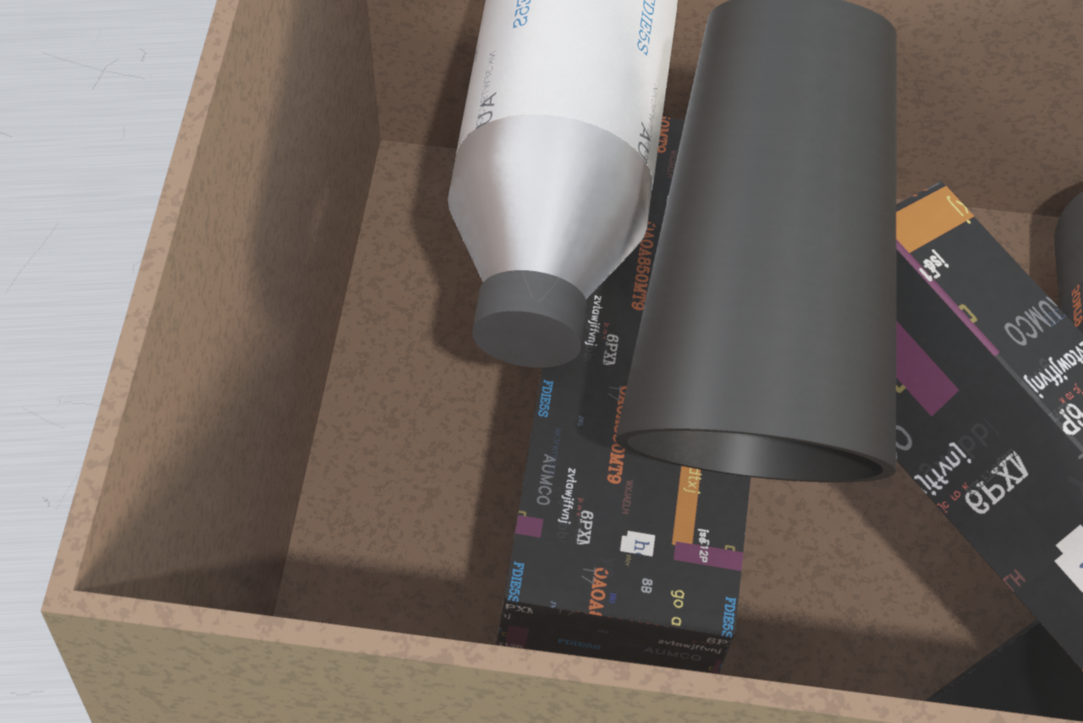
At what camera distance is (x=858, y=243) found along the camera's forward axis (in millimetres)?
508

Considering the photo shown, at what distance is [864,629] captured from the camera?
26.75 inches

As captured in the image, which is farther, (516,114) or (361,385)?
(361,385)

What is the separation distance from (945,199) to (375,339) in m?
0.235

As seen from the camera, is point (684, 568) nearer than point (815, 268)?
No

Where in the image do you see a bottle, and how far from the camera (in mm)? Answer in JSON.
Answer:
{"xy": [557, 162], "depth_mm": 577}

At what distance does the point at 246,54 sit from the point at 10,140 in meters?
0.266

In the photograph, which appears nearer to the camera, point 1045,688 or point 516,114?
point 516,114

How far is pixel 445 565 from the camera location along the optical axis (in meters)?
0.691

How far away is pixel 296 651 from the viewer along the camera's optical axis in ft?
1.454

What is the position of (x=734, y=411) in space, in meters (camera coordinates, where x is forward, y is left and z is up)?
(0.491, -0.045, -0.012)

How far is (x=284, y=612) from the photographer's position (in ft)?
2.237

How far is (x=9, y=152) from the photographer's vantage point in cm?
78.2

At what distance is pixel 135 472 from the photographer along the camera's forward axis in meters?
0.486

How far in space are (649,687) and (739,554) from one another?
15.0 cm

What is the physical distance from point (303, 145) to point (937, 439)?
0.210 m

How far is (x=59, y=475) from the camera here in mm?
711

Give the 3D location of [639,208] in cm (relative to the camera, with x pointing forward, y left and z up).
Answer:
(59.1, -2.7, 4.2)
